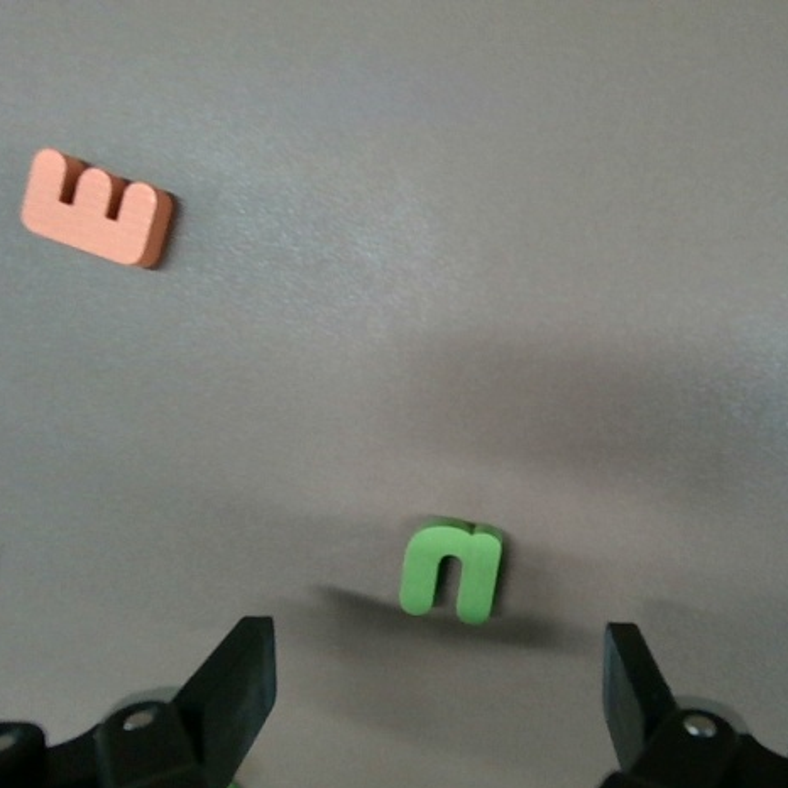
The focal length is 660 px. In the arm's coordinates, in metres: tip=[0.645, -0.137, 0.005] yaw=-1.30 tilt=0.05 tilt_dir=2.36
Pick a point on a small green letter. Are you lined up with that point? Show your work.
Small green letter: at (479, 575)
Where the gripper would land: (443, 643)
Offset right in the picture: about 0.010 m
Offset up in the picture: about 0.022 m
Picture right, in the arm's axes = (cos(yaw), sin(yaw)) = (cos(-1.30), sin(-1.30)) = (0.267, -0.964)
Picture up, in the arm's axes = (-sin(yaw), cos(yaw)) = (0.964, 0.267)
Move = offset right * picture right + offset up * picture up = 0.010 * (0.267, -0.964) + 0.022 * (0.964, 0.267) = (0.024, -0.004) m
New position = tip + move = (0.645, -0.137) + (0.024, -0.004) = (0.669, -0.141) m
Distance to move = sqrt(0.024^2 + (-0.004)^2) = 0.024 m
Lined up (within 0.02 m)? 0.024 >= 0.02, so no
